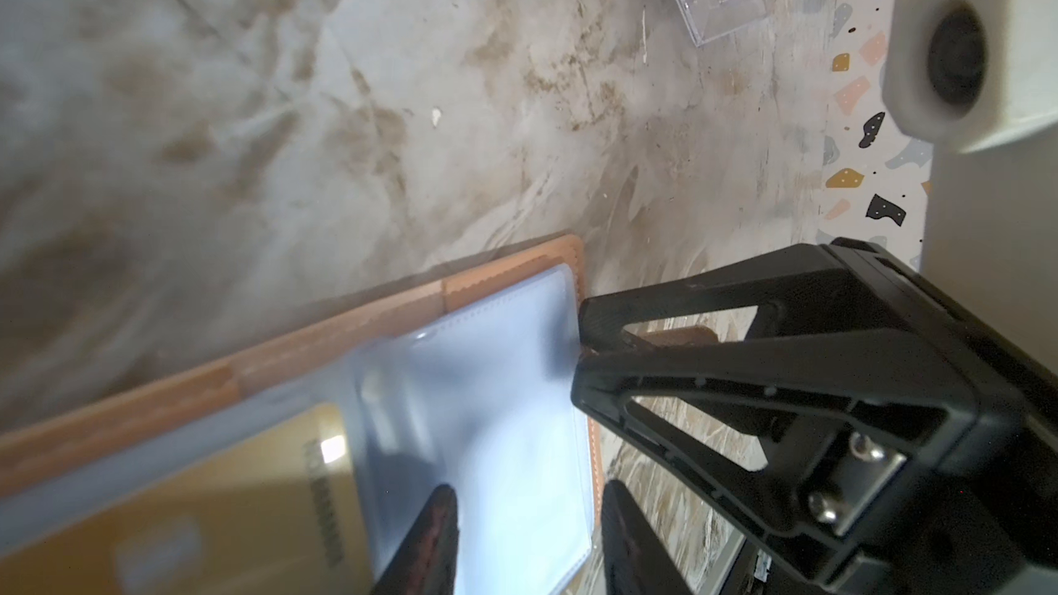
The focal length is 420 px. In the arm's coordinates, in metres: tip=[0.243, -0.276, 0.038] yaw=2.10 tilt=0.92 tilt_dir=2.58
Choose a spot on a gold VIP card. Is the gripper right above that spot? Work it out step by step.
Gold VIP card: at (238, 540)
Where the gripper would land: (471, 472)
Gap right in the picture ~ -0.051 m
Gap up in the picture ~ 0.010 m, ignoring height (the point only appears below the landing spot because of the viewpoint)
Picture right, in the arm's axes = (cos(yaw), sin(yaw)) = (cos(2.10), sin(2.10)) = (-0.505, 0.863)
Picture up, in the arm's axes = (-sin(yaw), cos(yaw)) = (-0.863, -0.505)
Move = gap right * picture right + gap up * picture up = -0.051 * (-0.505, 0.863) + 0.010 * (-0.863, -0.505) = (0.017, -0.049) m
New position = tip + move = (0.243, -0.276) + (0.017, -0.049) = (0.260, -0.325) m
Distance to move = sqrt(0.017**2 + (-0.049)**2) = 0.052 m
Lined up (within 0.02 m)? 0.052 >= 0.02, so no
